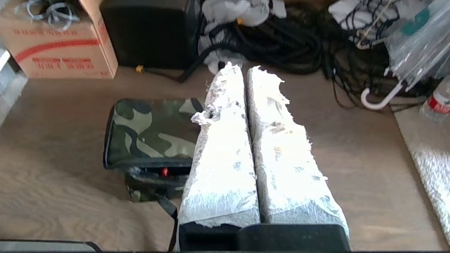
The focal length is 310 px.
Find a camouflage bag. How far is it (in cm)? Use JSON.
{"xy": [151, 132], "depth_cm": 71.2}
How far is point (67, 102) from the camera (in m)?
1.009
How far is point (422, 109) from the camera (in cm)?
91.5
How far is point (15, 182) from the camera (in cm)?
83.0
